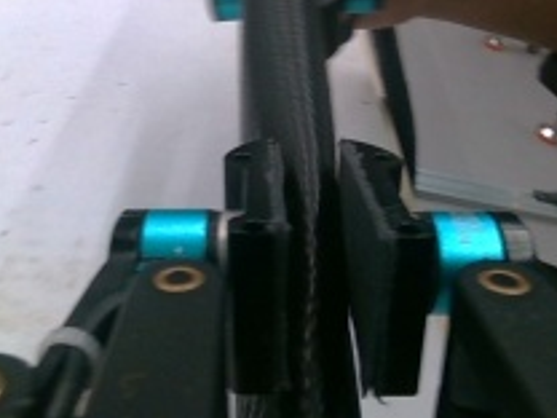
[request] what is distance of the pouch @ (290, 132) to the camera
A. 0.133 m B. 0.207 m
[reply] A
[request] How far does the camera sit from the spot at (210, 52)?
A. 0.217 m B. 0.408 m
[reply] B
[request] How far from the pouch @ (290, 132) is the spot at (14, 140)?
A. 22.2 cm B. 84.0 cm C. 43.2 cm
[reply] A
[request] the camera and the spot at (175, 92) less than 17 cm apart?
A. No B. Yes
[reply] A
